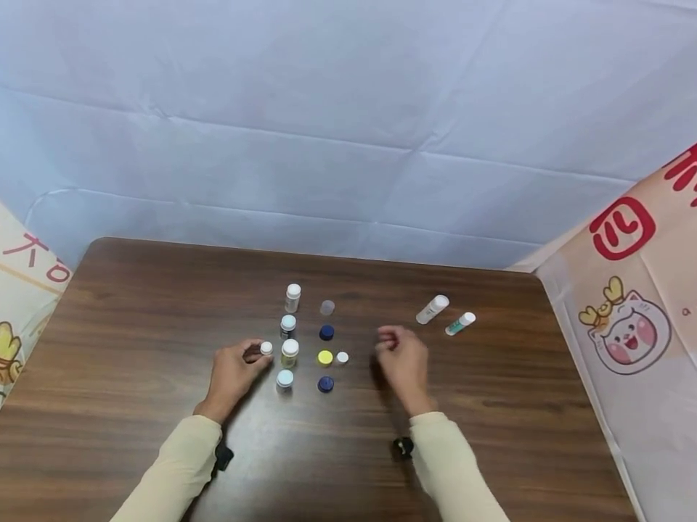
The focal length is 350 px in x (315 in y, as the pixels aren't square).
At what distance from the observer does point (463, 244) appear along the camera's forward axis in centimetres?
74.8

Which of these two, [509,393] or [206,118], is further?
[509,393]

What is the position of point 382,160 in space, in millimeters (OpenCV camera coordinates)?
(49, -162, 514)

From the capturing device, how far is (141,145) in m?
0.47

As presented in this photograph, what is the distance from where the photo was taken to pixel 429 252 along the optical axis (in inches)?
31.08

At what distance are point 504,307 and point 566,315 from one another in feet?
0.35

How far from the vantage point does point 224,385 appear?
1.614ft

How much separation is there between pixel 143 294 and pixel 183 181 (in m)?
0.29

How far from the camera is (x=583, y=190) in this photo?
591 millimetres

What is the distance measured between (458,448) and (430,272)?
45.4cm

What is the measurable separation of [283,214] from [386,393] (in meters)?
0.40

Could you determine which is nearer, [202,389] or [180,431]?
[180,431]

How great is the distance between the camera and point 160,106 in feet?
1.37

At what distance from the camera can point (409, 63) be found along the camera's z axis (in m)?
0.39

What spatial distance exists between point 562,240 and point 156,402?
814 millimetres

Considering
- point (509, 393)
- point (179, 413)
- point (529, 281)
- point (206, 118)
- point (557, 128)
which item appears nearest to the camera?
point (206, 118)

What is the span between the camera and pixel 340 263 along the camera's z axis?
835 millimetres

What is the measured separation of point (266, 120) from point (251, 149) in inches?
2.40

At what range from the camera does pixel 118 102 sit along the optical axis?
404 millimetres

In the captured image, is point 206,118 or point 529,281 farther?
point 529,281

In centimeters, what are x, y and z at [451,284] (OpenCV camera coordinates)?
(22.8, 5.8, 81.9)

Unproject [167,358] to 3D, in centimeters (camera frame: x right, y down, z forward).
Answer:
(-32.0, 19.3, 58.1)

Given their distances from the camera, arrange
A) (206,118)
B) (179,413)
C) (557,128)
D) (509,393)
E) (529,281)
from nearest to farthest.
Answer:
1. (206,118)
2. (557,128)
3. (179,413)
4. (509,393)
5. (529,281)
